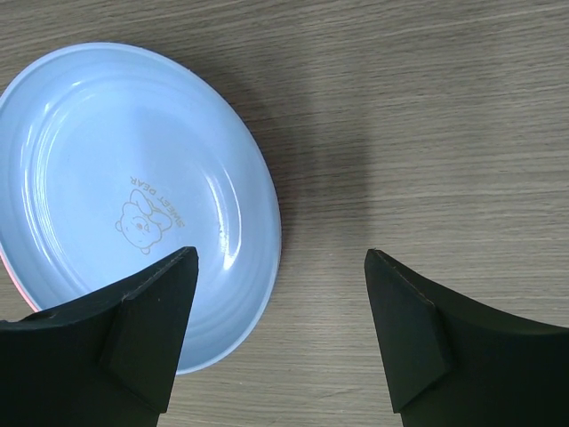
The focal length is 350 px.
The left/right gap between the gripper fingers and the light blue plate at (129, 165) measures 10 cm left.
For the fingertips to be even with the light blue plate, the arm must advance 8 cm.
